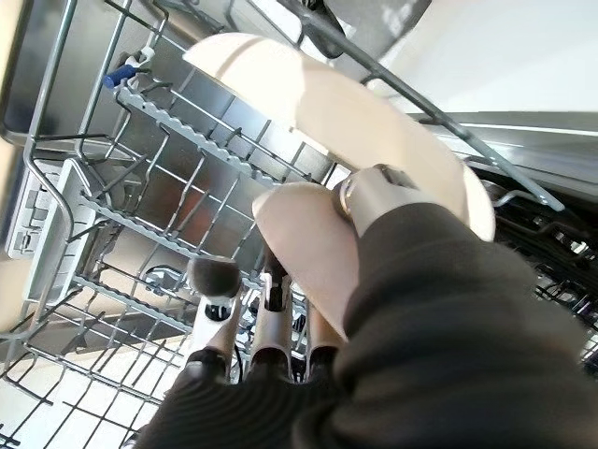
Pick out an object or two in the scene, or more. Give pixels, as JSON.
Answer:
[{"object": "larger plate", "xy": [355, 113]}, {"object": "rack tines", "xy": [122, 225]}, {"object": "smaller cream plate", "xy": [305, 252]}]

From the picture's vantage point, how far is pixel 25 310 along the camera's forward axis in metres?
0.302
